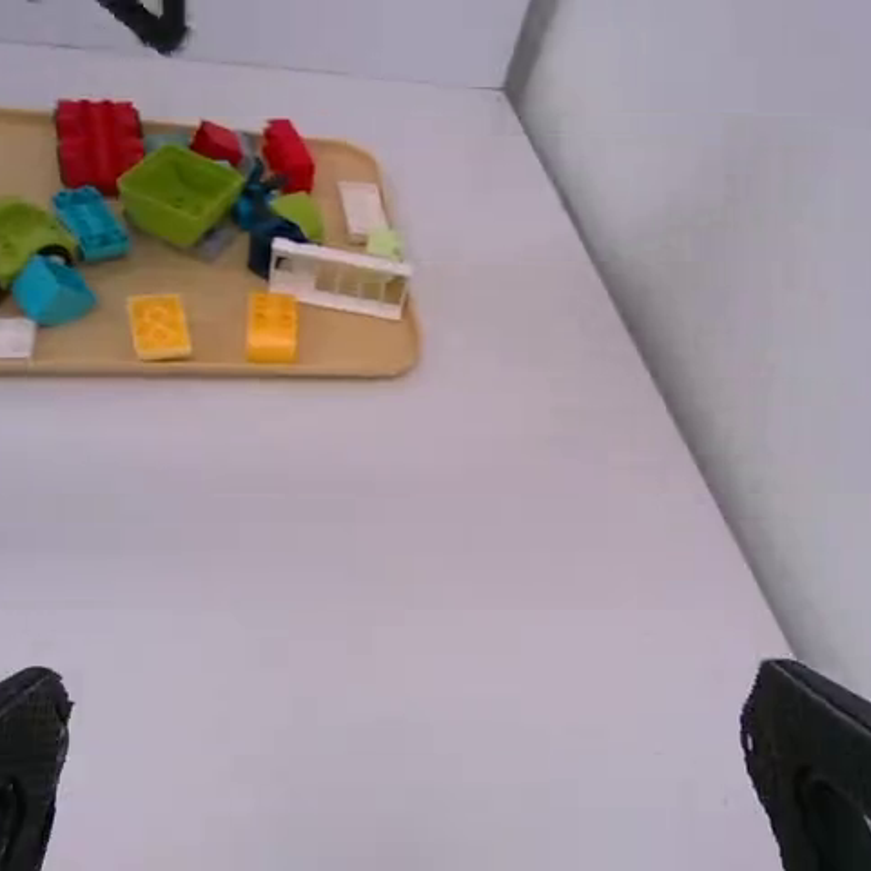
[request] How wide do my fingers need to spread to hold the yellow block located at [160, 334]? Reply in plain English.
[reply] Somewhere near 3.2 cm.
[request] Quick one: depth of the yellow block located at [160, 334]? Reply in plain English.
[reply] Its depth is about 43.7 cm.
